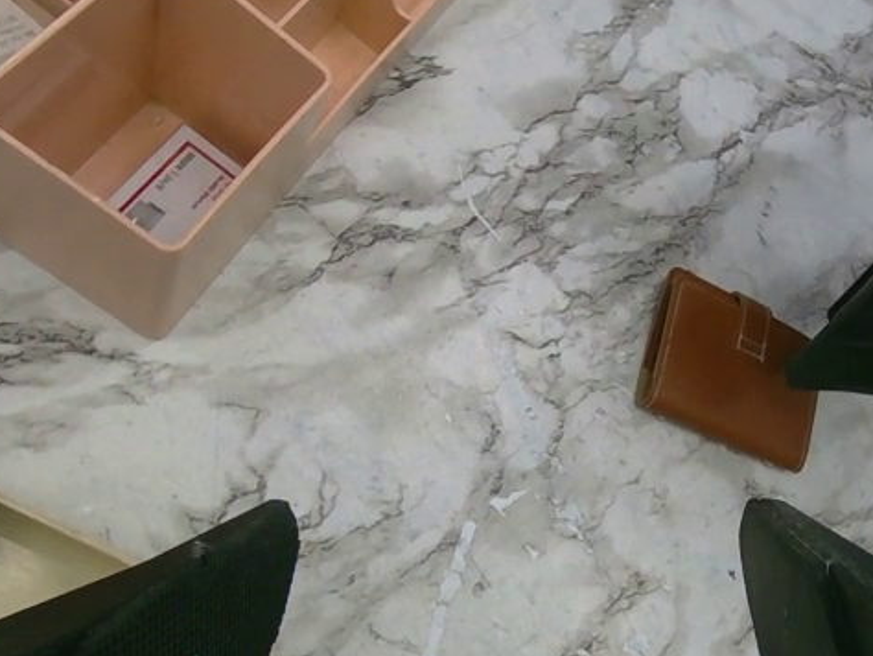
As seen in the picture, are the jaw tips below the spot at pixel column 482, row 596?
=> no
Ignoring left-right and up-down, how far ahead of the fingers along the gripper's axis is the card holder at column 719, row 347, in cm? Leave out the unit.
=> 20.5
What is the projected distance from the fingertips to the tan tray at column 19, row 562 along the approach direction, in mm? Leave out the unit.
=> 50
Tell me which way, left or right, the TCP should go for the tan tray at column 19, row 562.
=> left
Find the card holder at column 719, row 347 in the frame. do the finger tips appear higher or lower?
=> lower
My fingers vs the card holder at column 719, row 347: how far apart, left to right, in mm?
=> 92 right
